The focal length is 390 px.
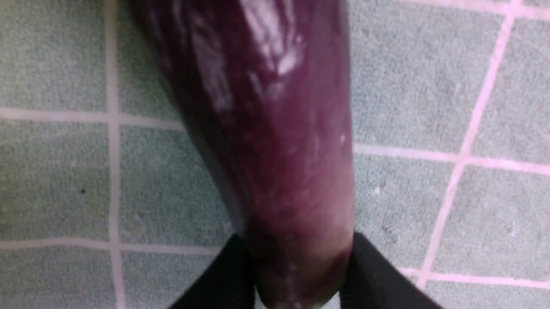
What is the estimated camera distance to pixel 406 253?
12.6 centimetres

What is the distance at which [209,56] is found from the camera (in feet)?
0.211

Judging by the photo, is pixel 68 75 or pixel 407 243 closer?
pixel 68 75

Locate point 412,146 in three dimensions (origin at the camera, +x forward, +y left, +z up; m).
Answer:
(0.111, -0.037, 0.004)

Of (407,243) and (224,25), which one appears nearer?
(224,25)

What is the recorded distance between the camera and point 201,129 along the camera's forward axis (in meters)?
0.075

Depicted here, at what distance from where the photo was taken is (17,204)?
4.59 inches

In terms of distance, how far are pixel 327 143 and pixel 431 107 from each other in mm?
44

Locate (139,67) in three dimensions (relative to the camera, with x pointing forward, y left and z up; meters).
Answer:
(0.102, 0.037, 0.024)

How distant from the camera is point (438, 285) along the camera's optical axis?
131 millimetres

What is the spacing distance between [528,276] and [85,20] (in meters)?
0.153

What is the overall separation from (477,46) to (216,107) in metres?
0.072

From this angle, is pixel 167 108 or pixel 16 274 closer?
pixel 167 108

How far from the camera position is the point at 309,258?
89 mm

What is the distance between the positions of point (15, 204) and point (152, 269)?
0.045 metres

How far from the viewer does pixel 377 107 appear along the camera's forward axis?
0.107 metres

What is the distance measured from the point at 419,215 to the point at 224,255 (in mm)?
61

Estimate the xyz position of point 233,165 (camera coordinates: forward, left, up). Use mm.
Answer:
(77, 10, -1)

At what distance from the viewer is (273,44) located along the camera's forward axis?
0.209 ft

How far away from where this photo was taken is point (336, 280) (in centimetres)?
10.0

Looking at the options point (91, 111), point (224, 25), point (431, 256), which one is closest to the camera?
point (224, 25)

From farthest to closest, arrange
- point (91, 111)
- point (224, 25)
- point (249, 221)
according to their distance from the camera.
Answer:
point (91, 111) → point (249, 221) → point (224, 25)

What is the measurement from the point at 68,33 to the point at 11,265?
0.079m
